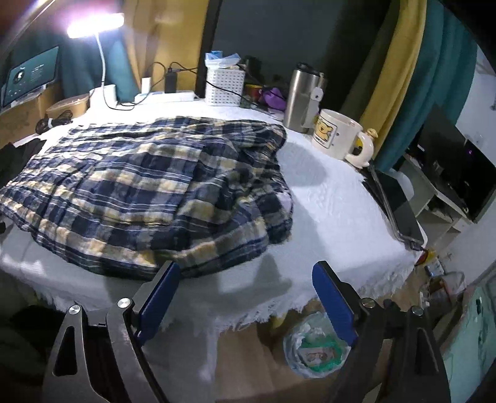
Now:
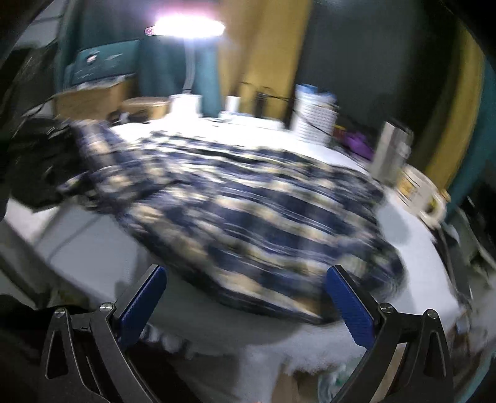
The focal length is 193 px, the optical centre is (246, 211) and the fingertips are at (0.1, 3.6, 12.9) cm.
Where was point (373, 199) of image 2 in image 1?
[269, 143]
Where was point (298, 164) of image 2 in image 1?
[190, 125]
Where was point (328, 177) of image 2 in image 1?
[217, 131]
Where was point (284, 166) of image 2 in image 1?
[175, 130]
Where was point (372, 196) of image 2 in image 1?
[263, 139]
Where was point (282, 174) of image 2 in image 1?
[165, 138]
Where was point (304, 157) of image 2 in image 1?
[200, 118]
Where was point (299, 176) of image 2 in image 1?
[181, 136]
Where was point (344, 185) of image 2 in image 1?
[233, 135]
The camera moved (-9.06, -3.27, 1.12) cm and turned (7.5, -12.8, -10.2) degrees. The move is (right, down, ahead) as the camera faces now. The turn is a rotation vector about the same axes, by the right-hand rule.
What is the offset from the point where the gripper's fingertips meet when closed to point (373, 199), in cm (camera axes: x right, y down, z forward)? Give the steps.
In image 1: (269, 143)
Lens distortion: too large to triangulate
Depth ≈ 23.6 cm
Right of the camera ≈ 18.5 cm
Down from the camera ≈ -1.8 cm
Offset = (right, down, depth) − fingertips = (18.5, -1.8, 23.6) − (0.1, 3.6, 12.9) = (18.4, -5.4, 10.7) cm
Between the fingers? no
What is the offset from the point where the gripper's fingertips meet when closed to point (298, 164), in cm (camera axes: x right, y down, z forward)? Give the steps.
In image 1: (190, 125)
Lens distortion: too large to triangulate
Depth ≈ 30.7 cm
Right of the camera ≈ 8.7 cm
Down from the camera ≈ -8.0 cm
Offset = (right, down, depth) − fingertips = (8.7, -8.0, 30.7) − (0.1, 3.6, 12.9) = (8.6, -11.6, 17.8) cm
Between the fingers? no
